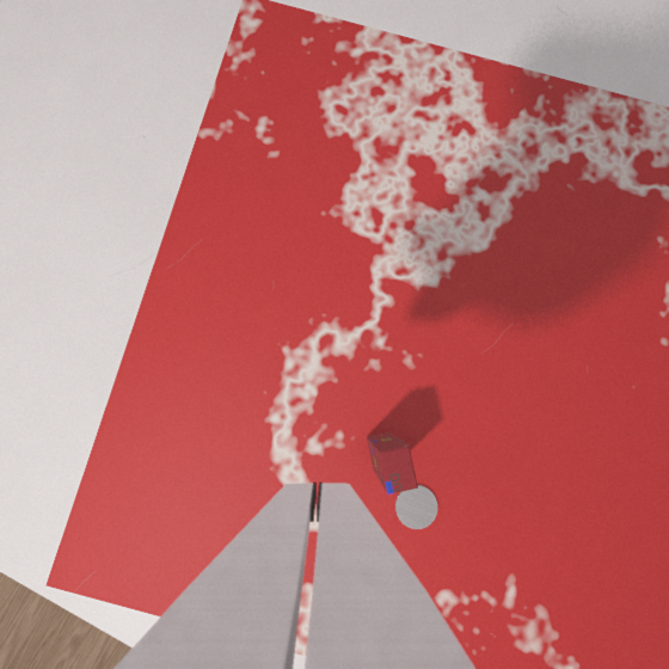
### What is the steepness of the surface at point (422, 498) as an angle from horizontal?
~0 degrees.

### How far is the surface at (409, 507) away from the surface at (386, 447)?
~65 mm.

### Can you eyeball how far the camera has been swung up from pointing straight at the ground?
~7 degrees.

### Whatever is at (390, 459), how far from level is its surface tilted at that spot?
~1 degree.

